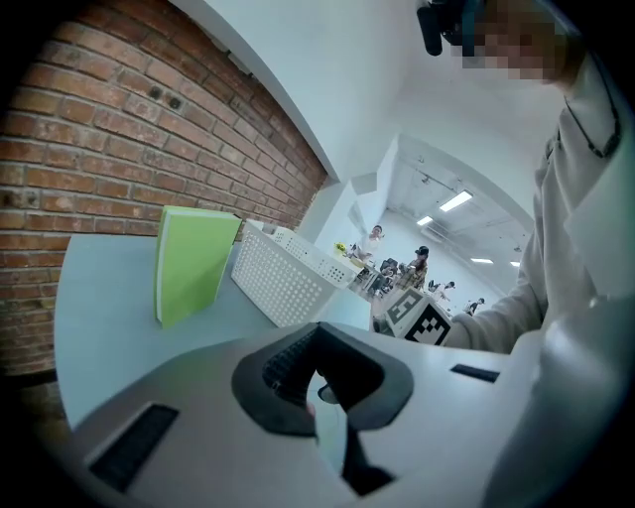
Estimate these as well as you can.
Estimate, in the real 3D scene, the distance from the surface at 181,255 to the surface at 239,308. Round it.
25 centimetres.
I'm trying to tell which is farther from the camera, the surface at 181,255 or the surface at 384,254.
The surface at 384,254.
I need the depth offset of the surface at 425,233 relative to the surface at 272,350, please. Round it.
489 centimetres.
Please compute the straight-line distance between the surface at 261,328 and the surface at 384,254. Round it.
569 centimetres.
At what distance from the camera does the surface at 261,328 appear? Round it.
37 centimetres.
